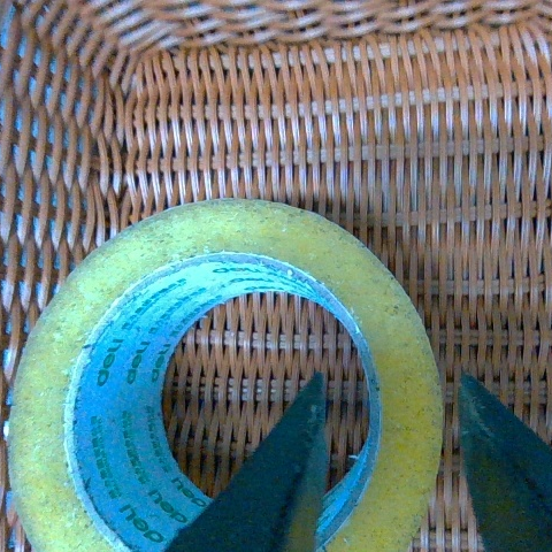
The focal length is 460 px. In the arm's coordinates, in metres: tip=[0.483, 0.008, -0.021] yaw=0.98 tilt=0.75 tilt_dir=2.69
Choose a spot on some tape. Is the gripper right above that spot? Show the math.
Tape: pixel (99, 483)
Going straight down, the gripper lands at: (381, 384)
Gap right in the image ≈ -0.072 m
Gap up in the image ≈ -0.025 m
Image right, in the arm's axes = (cos(yaw), sin(yaw)) = (cos(0.98), sin(0.98)) = (0.557, 0.830)
Image up, in the arm's axes = (-sin(yaw), cos(yaw)) = (-0.830, 0.557)
Move = gap right × image right + gap up × image up = -0.072 × (0.557, 0.830) + (-0.025) × (-0.830, 0.557) = (-0.019, -0.074) m
Goal = tip + move = (0.483, 0.008) + (-0.019, -0.074) = (0.464, -0.066) m
Length of the move = √((-0.019)² + (-0.074)²) = 0.076 m
Lined up (within 0.02 m)? 0.076 ≥ 0.02, so no
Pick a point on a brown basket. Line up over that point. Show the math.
Brown basket: pixel (513, 148)
Going straight down, the gripper lands at: (381, 384)
Gap right in the image ≈ 0.045 m
Gap up in the image ≈ 0.082 m
Image right, in the arm's axes = (cos(yaw), sin(yaw)) = (cos(0.98), sin(0.98)) = (0.557, 0.830)
Image up, in the arm's axes = (-sin(yaw), cos(yaw)) = (-0.830, 0.557)
Move = gap right × image right + gap up × image up = 0.045 × (0.557, 0.830) + 0.082 × (-0.830, 0.557) = (-0.043, 0.083) m
Goal = tip + move = (0.483, 0.008) + (-0.043, 0.083) = (0.440, 0.091) m
Length of the move = √((-0.043)² + 0.083²) = 0.093 m
Already lined up (within 0.02 m)? 0.093 ≥ 0.02, so no
